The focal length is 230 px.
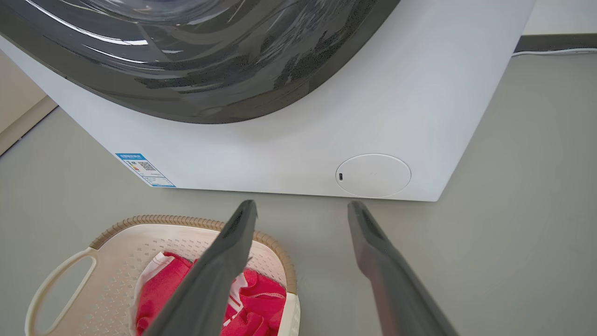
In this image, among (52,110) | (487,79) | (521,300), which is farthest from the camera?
(52,110)

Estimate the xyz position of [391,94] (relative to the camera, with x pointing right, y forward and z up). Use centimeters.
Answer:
(9.7, 23.8, 9.7)

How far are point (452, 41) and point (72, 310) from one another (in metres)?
0.51

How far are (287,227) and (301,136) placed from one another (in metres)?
0.18

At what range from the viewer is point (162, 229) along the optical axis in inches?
12.75

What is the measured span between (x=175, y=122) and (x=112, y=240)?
0.19 m

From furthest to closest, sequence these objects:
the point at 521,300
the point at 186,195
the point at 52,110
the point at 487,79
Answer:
the point at 52,110
the point at 186,195
the point at 521,300
the point at 487,79

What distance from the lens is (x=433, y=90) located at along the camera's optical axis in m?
0.23

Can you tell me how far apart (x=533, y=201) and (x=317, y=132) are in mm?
359

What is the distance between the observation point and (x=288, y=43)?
183mm

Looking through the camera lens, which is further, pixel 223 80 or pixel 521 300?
pixel 521 300

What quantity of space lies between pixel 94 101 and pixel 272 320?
40.0 centimetres

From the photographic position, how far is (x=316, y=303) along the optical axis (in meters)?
0.33

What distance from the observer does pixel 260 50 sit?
0.19m

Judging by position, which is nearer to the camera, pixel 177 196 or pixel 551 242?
pixel 551 242

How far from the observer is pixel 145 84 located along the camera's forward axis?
0.24 m

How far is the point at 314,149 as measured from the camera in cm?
33.0

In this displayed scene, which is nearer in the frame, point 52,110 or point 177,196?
point 177,196

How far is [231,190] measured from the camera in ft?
1.58

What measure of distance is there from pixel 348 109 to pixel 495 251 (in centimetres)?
29.3

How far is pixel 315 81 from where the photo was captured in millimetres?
209

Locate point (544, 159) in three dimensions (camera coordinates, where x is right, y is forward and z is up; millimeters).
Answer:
(428, 381, 49)

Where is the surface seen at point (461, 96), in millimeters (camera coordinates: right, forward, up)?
(163, 225, 91)
